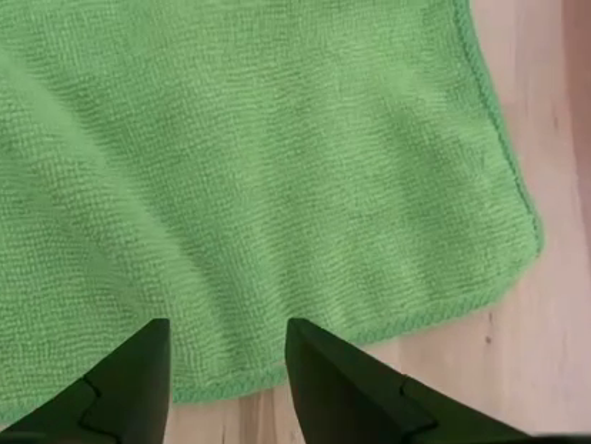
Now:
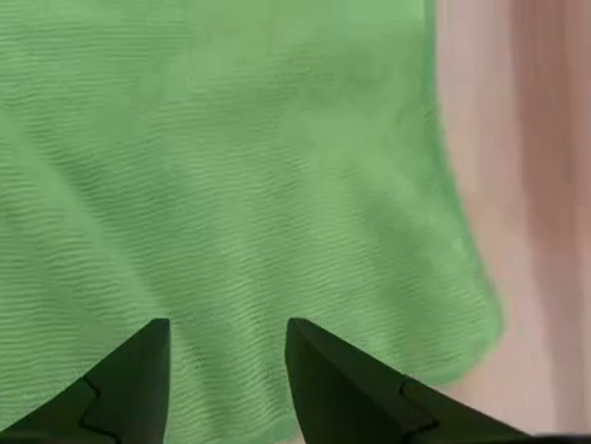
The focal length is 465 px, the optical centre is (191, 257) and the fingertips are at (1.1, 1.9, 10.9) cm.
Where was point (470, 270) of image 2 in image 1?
[505, 185]
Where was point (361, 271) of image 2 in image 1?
[385, 193]
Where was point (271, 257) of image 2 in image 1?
[288, 181]
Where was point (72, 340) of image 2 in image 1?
[79, 275]
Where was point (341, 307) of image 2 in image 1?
[364, 232]
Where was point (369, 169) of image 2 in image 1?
[392, 80]
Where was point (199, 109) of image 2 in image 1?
[205, 21]
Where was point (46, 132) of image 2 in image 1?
[39, 55]
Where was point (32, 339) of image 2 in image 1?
[38, 275]
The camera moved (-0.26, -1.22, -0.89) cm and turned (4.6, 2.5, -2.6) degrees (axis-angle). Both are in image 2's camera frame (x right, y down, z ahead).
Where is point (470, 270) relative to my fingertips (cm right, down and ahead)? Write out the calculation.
In image 1: (505, 185)
Lens distortion: small
With the camera's turn undone = (505, 185) rotated by (-4.6, -2.5, 2.6) degrees = (476, 238)
Disparity in y = 238 - 270 = -32 px
Pixels from centre = 238 - 257 = -19 px
Depth = (focal length · move down - pixels from centre · move ahead) / disparity = (465 · (-1.22) - (-19) · (-0.89)) / (-32) = (-567.3 - 16.91) / (-32) = -584.21 / (-32) = 18.3 cm
Right of the camera = (x - centre x) · depth / focal length = (470 - 191) · 18.3 / 465 = 11.0 cm
Down from the camera = (y - centre y) · depth / focal length = (270 - 257) · 18.3 / 465 = 0.5 cm
Offset = (right, down, depth) - fingertips = (11.0, 0.5, 18.3) - (1.1, 1.9, 10.9) = (9.9, -1.4, 7.4) cm
Would closing now pinch that exact spot? no
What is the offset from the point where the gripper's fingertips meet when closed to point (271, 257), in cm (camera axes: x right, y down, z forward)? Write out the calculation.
In image 1: (288, 181)
Lens distortion: small
With the camera's turn undone = (288, 181) rotated by (-4.6, -2.5, 2.6) degrees = (269, 223)
Disparity in y = 223 - 257 = -34 px
Pixels from centre = 223 - 257 = -34 px
Depth = (focal length · move down - pixels from centre · move ahead) / disparity = (465 · (-1.22) - (-34) · (-0.89)) / (-34) = (-567.3 - 30.26) / (-34) = -597.56 / (-34) = 17.6 cm
Right of the camera = (x - centre x) · depth / focal length = (271 - 191) · 17.6 / 465 = 3.0 cm
Down from the camera = (y - centre y) · depth / focal length = (257 - 257) · 17.6 / 465 = 0.0 cm
Offset = (right, down, depth) - fingertips = (3.0, 0.0, 17.6) - (1.1, 1.9, 10.9) = (1.9, -1.9, 6.7) cm
Would closing now pinch that exact spot? no
